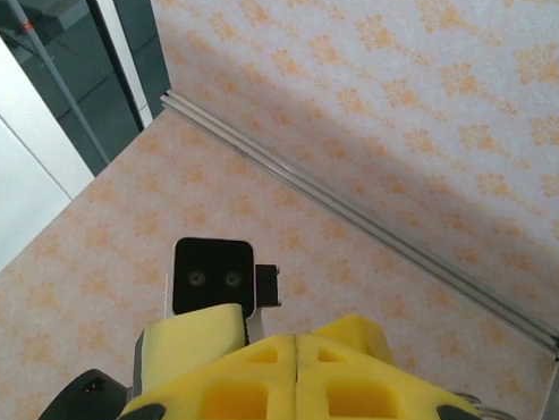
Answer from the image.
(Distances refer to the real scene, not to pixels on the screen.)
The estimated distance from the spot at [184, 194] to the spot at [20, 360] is 405 millimetres.
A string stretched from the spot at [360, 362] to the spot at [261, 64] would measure 711 millimetres.
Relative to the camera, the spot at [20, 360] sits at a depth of 789 millimetres.
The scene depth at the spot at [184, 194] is 929 millimetres.
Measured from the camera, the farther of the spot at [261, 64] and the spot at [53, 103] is the spot at [53, 103].
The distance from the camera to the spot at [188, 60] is 859 millimetres.
